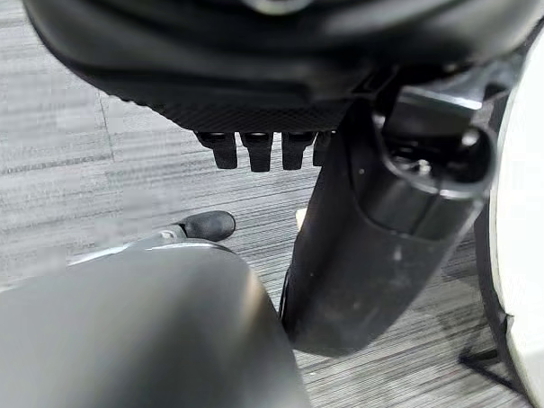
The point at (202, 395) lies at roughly 67 mm from the camera.
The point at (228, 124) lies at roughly 81 mm from the camera.
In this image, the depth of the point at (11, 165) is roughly 541 mm.
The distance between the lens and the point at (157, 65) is 49 mm.
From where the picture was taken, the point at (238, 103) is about 62 mm away.
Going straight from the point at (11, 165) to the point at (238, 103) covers 692 mm.
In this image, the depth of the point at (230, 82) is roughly 51 mm.
